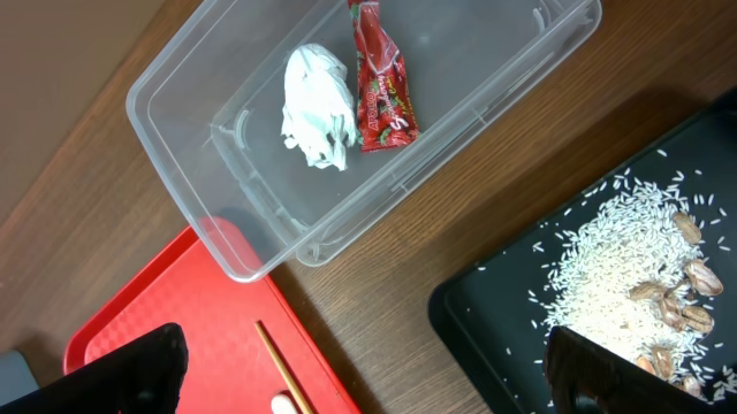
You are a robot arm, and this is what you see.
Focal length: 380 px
[request] The white tissue near column 318, row 105 length?
[reply] 101 millimeters
[request] width of the white tissue near column 318, row 105?
[reply] 61 millimeters
[request] How far is the red wrapper near column 387, row 122 to the black tray near column 481, row 309?
[reply] 173 millimeters
